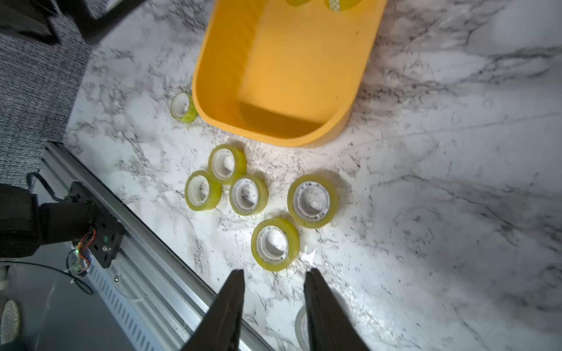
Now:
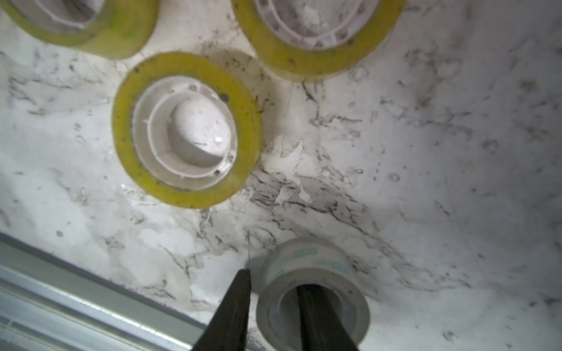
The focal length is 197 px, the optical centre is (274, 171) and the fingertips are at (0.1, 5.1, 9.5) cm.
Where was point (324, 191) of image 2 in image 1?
[326, 273]
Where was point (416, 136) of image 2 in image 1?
[363, 250]
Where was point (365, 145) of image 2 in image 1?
[341, 252]
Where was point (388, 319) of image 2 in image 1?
out of view
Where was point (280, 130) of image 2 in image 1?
[306, 243]
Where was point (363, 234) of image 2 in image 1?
[348, 299]
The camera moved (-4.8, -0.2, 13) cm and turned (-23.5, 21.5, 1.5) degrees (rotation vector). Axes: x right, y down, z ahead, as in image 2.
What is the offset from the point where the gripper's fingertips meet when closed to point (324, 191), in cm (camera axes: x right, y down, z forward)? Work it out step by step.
Same point in image 1: (326, 273)
Lens distortion: small
Without the rotation = (326, 273) rotated by (23.5, -21.5, -1.5) degrees = (250, 182)
Disparity in x = 250 - 324 = -74 px
Pixels from centre = 250 - 274 = -24 px
Depth = (focal length * move right - pixels from centre * move ahead) / disparity = (197 * (-4.8) - (-24) * 13) / (-74) = (-945.6 - (-312)) / (-74) = -633.6 / (-74) = 8.6 cm
Right of the camera = (x - centre x) * depth / focal length = (324 - 274) * 8.6 / 197 = 2.2 cm
Down from the camera = (y - centre y) * depth / focal length = (191 - 171) * 8.6 / 197 = 0.9 cm
Offset = (right, down, depth) - fingertips = (2.2, 0.9, 8.6) - (0.1, 5.1, 9.5) = (2.1, -4.2, -0.9) cm
Between the fingers? no
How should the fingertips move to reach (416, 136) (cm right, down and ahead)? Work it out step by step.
Same point in image 1: (363, 250)
Lens distortion: small
Without the rotation = (363, 250) rotated by (23.5, -21.5, -1.5) degrees = (281, 161)
Disparity in x = 281 - 416 = -135 px
Pixels from centre = 281 - 274 = 7 px
Depth = (focal length * move right - pixels from centre * move ahead) / disparity = (197 * (-4.8) - 7 * 13) / (-135) = (-945.6 - 91) / (-135) = -1036.6 / (-135) = 7.7 cm
Right of the camera = (x - centre x) * depth / focal length = (416 - 274) * 7.7 / 197 = 5.6 cm
Down from the camera = (y - centre y) * depth / focal length = (136 - 171) * 7.7 / 197 = -1.4 cm
Offset = (right, down, depth) - fingertips = (5.6, -1.4, 7.7) - (0.1, 5.1, 9.5) = (5.5, -6.5, -1.8) cm
Between the fingers? no
